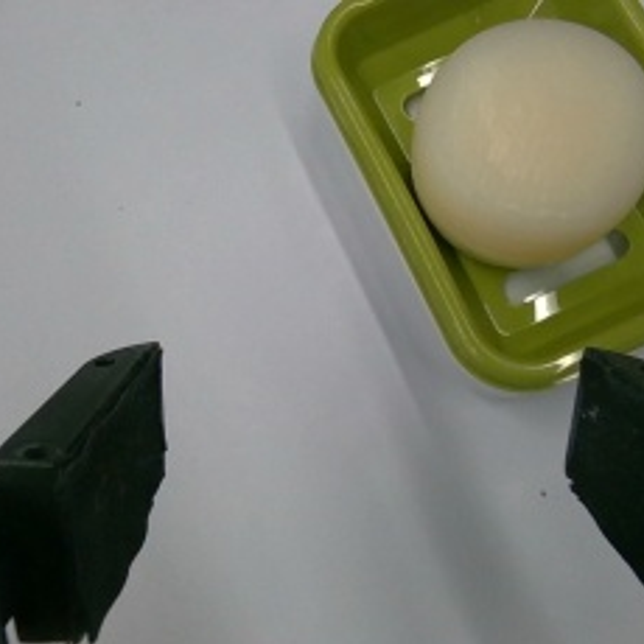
- So the gripper opens to 10cm. Is the round cream soap too wide for it?
a. Yes
b. No
- b. No
- Right or left: which way would the round cream soap need to move to be horizontally centred in the frame?
a. left
b. right
- a. left
